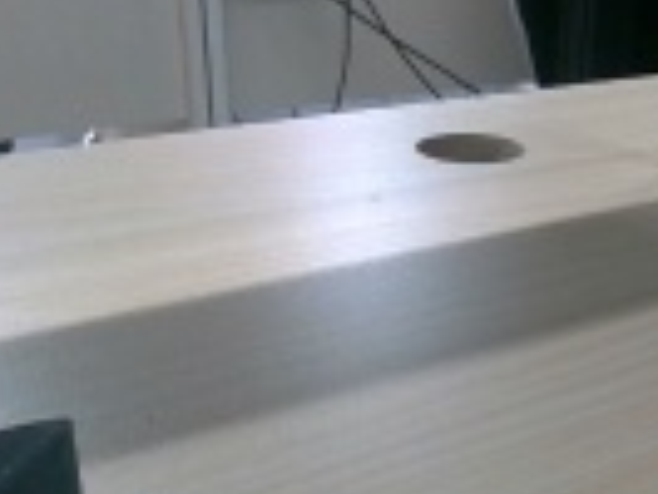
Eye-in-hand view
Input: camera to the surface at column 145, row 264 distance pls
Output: 394 mm
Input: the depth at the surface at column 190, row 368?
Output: 319 mm
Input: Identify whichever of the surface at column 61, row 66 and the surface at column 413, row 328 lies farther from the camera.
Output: the surface at column 61, row 66
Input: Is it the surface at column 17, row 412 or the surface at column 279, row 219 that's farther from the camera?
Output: the surface at column 279, row 219
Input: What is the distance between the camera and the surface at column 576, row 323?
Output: 336 mm
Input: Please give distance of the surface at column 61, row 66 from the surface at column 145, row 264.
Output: 1298 mm
